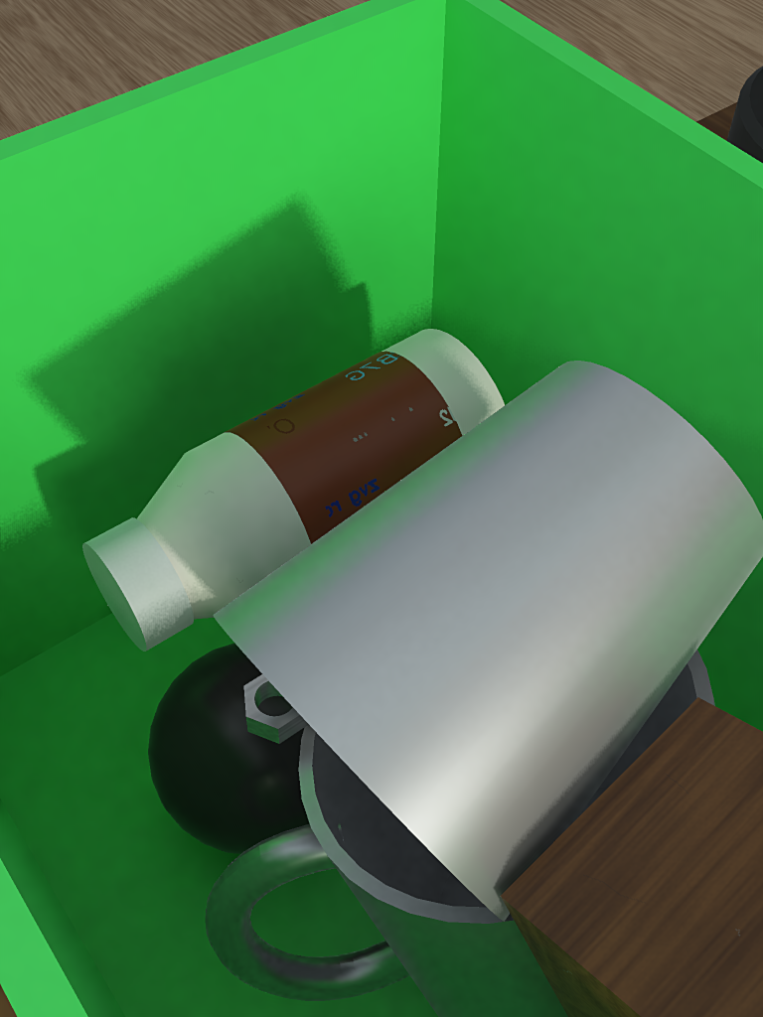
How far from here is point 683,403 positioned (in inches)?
11.27

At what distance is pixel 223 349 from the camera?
1.044ft

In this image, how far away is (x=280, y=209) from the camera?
0.975 ft

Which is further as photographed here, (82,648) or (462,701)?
(82,648)

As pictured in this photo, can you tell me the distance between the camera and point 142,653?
0.36 metres

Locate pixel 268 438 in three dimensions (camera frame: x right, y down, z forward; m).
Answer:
(-0.027, -0.017, 0.274)

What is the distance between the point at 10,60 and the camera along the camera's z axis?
2.10 meters

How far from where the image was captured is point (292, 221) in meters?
0.30

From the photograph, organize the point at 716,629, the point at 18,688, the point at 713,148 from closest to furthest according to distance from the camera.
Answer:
the point at 713,148, the point at 716,629, the point at 18,688

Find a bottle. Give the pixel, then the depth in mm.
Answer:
(285,483), 268 mm

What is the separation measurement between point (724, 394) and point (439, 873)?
0.478 ft

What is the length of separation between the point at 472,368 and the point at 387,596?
0.12 m

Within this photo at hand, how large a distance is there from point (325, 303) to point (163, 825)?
0.16 metres

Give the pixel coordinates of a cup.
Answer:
(509, 615)

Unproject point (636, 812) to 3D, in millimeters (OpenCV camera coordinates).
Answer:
(40, 48, 179)

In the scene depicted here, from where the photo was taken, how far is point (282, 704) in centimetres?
28.4

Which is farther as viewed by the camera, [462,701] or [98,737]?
[98,737]

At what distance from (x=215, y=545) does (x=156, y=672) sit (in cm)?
10.3

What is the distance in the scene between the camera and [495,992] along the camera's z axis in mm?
219
